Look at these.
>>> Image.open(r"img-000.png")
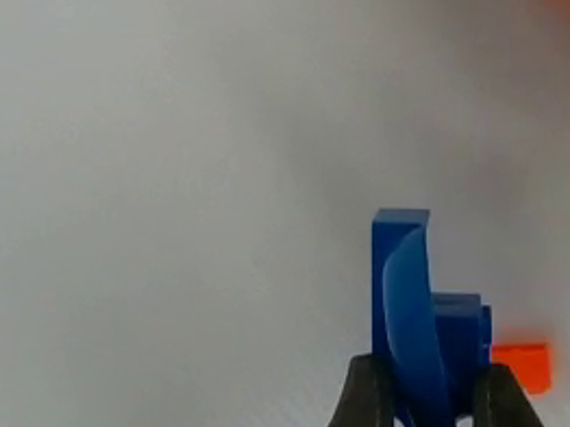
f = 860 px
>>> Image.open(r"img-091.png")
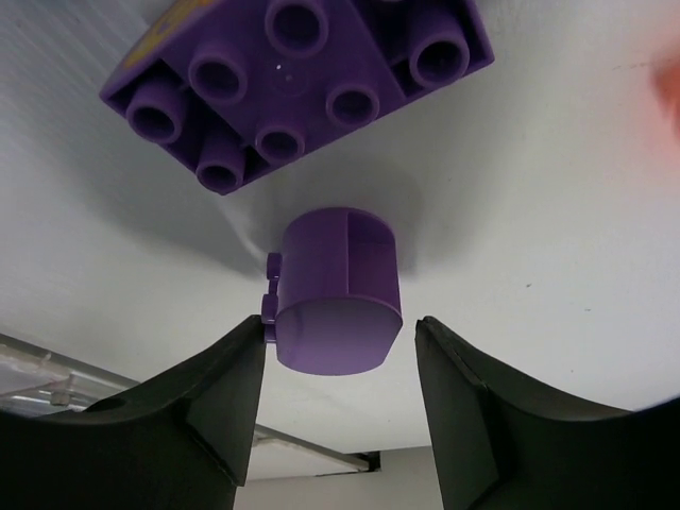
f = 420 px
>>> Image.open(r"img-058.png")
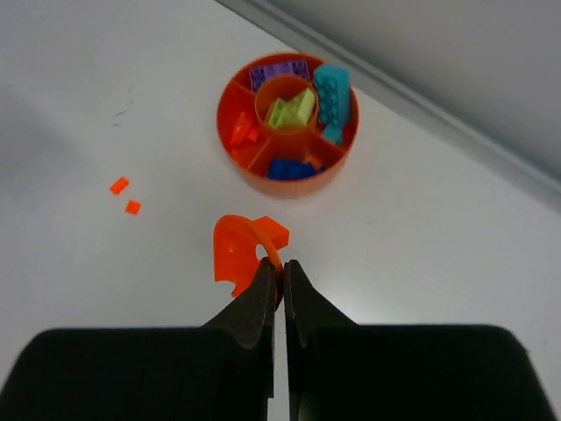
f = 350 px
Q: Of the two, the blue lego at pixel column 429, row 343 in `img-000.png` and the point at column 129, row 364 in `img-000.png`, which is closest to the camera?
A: The blue lego at pixel column 429, row 343 in `img-000.png`.
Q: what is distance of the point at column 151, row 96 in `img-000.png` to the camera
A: Around 23 centimeters.
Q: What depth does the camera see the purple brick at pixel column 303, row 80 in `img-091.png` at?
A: Around 7 centimeters.
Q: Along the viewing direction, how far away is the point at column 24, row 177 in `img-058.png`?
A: Around 46 centimeters.
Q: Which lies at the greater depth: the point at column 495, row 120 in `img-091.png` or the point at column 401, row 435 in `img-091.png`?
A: The point at column 401, row 435 in `img-091.png`.
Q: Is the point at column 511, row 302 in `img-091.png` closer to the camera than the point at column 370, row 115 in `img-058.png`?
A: Yes.
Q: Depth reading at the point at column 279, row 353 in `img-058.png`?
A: Around 9 centimeters.
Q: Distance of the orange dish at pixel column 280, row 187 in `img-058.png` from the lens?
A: Around 36 centimeters.
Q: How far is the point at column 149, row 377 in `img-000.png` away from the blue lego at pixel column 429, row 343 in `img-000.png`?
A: Around 12 centimeters.
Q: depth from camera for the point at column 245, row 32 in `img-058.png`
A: Around 48 centimeters.
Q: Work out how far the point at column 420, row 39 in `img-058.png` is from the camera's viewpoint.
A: Around 41 centimeters.
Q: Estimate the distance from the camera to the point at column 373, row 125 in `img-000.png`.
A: Around 21 centimeters.
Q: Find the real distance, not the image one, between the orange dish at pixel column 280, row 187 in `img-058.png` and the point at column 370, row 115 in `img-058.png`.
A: Around 18 centimeters.
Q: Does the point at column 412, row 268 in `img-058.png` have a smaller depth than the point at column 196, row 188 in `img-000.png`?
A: No.
